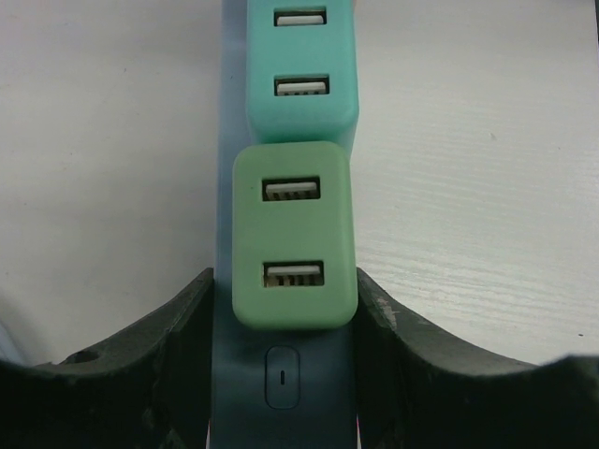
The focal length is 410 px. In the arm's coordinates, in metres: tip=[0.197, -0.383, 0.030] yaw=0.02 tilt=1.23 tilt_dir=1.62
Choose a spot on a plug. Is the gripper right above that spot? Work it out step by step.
Plug: pixel (293, 257)
Where the gripper would land: (284, 276)
Offset right in the image ≈ 0.008 m
Offset up in the image ≈ -0.011 m (measured in the arm's xy plane; from this camera angle, the point appears above the landing spot)
Image right, in the arm's axes = (cos(yaw), sin(yaw)) = (cos(0.02), sin(0.02)) = (1.000, 0.020)
Image up, in the arm's axes = (-sin(yaw), cos(yaw)) = (-0.020, 1.000)
Move = offset right * image right + offset up * image up = 0.008 * (1.000, 0.020) + (-0.011) * (-0.020, 1.000) = (0.008, -0.011) m
New position = tip + move = (0.197, -0.383) + (0.008, -0.011) = (0.205, -0.394) m
Length of the move = sqrt(0.008^2 + (-0.011)^2) = 0.014 m
Lined up (within 0.02 m)? 0.014 < 0.02, so yes
